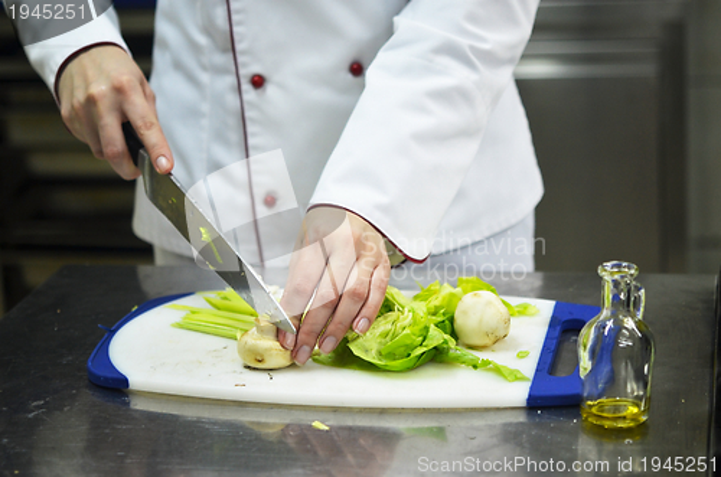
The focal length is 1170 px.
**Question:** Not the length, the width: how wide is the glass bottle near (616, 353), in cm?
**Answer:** Approximately 5.8 cm

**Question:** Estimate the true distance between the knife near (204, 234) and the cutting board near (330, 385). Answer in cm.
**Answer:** Approximately 19.2 cm

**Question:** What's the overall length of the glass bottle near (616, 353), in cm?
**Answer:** Approximately 13.0 cm

